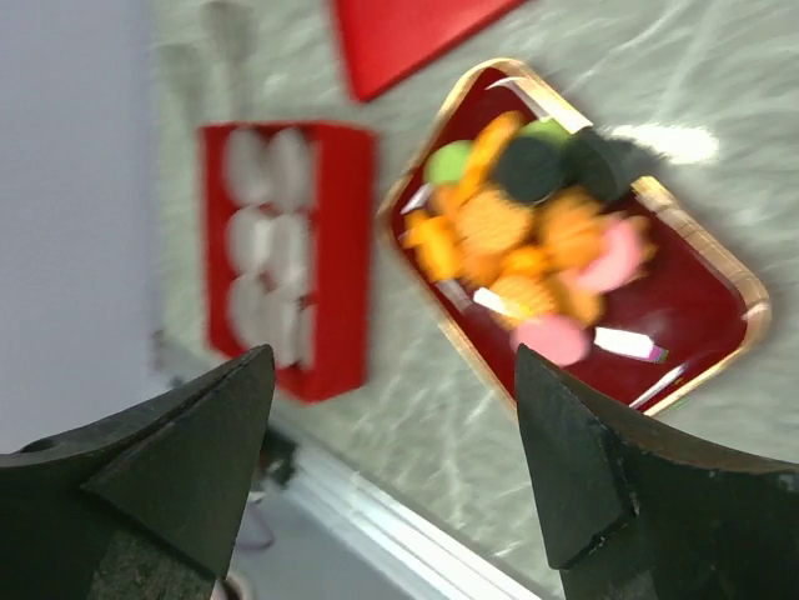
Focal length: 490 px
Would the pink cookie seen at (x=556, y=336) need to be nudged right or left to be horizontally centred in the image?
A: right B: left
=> B
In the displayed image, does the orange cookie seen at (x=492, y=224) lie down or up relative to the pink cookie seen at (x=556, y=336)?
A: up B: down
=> A
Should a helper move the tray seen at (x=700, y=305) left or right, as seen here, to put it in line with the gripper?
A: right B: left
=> B
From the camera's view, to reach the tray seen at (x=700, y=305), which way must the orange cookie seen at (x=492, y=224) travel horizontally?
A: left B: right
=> B
